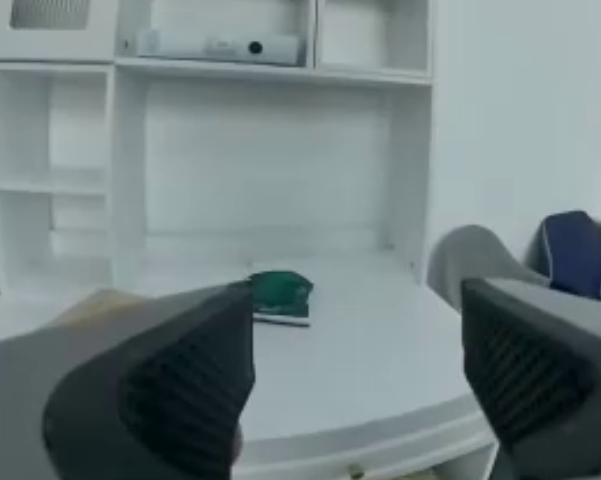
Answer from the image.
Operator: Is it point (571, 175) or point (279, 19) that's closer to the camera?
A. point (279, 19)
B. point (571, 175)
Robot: A
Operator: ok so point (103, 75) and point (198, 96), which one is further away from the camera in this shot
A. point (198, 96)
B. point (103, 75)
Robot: A
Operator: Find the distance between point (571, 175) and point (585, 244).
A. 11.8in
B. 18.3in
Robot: A
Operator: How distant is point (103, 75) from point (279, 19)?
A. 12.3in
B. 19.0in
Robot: B
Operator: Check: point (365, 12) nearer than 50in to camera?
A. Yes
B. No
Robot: A
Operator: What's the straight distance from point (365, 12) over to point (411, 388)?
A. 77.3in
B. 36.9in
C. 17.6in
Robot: B
